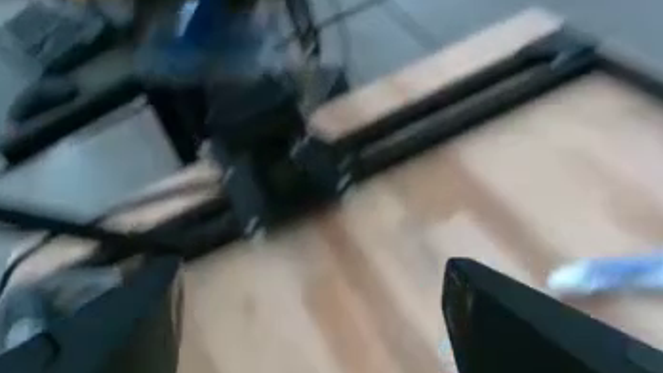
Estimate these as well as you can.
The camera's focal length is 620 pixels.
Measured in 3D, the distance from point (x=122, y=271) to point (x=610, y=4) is 2.58 m.
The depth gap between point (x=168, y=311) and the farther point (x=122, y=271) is 0.57 m.
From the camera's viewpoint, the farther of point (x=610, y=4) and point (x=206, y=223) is point (x=610, y=4).
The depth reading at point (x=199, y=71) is 0.20 m.
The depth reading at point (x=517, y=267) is 0.55 m.
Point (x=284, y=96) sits 0.60 m from the camera.
